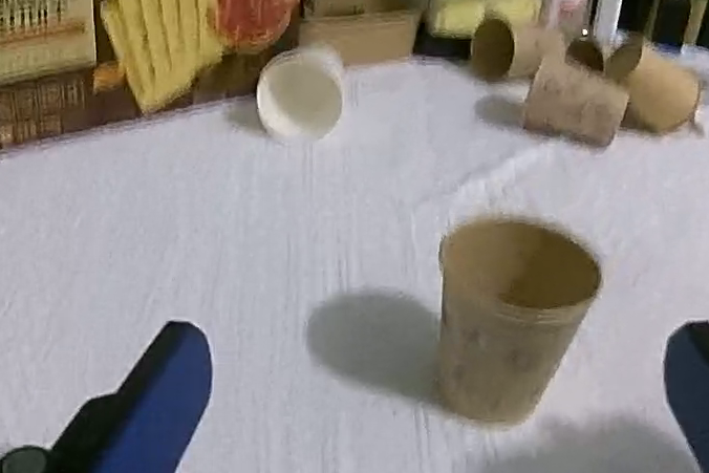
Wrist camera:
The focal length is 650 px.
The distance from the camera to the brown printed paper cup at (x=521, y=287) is 31.3 cm.
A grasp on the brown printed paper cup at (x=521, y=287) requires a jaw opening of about 5.9 cm.
